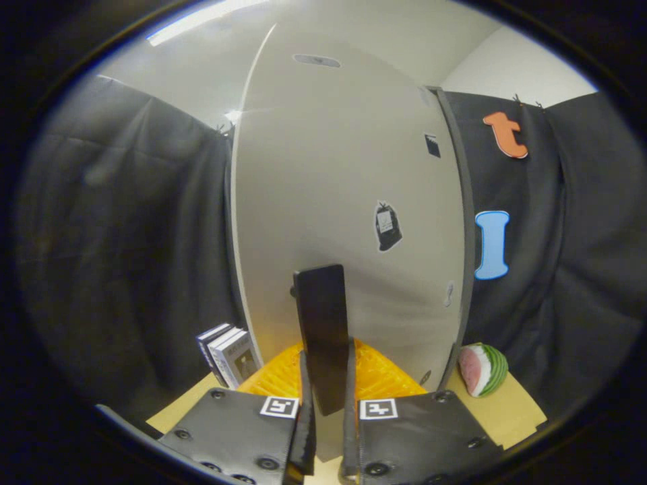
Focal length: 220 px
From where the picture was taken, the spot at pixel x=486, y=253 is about 0.691 m away.
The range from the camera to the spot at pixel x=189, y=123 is 0.781 m.
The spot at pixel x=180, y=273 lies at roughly 0.780 m from the camera.
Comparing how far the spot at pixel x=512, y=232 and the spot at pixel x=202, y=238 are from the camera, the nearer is the spot at pixel x=512, y=232.
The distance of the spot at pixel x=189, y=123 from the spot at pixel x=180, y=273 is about 0.815 m.
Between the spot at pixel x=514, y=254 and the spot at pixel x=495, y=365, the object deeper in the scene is the spot at pixel x=514, y=254.
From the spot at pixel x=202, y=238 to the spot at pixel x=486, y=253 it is 1.212 m.
